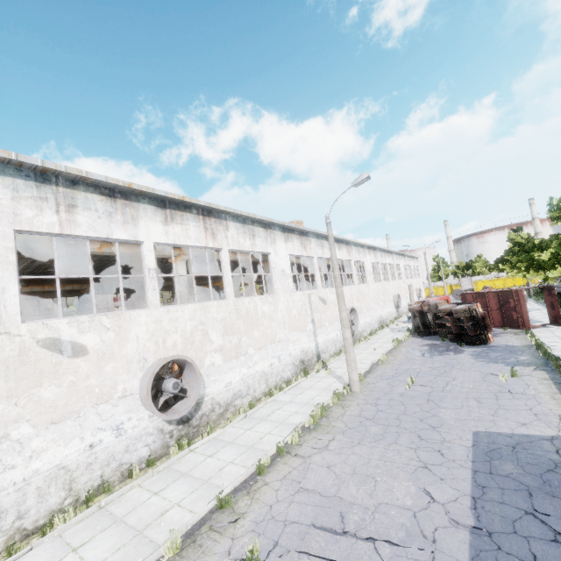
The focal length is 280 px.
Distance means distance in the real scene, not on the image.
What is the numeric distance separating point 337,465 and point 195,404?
6.16 m

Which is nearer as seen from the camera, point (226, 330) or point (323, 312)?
point (226, 330)

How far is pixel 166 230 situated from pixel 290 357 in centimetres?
1040

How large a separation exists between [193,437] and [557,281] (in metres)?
77.8

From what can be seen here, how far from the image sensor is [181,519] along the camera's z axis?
6.93 meters

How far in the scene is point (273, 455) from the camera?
920 centimetres

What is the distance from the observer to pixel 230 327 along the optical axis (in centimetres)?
1374

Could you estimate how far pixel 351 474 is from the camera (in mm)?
7656

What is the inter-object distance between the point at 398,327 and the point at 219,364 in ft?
82.2

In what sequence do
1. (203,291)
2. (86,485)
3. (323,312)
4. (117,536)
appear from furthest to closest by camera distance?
(203,291) > (323,312) > (86,485) > (117,536)

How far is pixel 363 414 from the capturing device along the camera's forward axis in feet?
36.8

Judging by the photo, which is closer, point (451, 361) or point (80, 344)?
point (80, 344)

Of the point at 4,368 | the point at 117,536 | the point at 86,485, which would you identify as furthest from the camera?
the point at 86,485

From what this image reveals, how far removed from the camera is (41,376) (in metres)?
7.78

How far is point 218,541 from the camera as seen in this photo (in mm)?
6105

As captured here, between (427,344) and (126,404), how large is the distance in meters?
20.6

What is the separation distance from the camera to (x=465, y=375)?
542 inches

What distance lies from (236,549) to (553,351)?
18575mm

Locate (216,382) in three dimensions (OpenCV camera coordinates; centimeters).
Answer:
(-288, 456, 1252)

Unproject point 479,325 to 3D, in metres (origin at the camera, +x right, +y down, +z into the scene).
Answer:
(13.54, 3.08, 19.12)

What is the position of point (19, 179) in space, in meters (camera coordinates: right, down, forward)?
(-7.52, -2.92, 8.09)

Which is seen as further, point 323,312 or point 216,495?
point 323,312

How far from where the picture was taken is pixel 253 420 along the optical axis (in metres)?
12.2
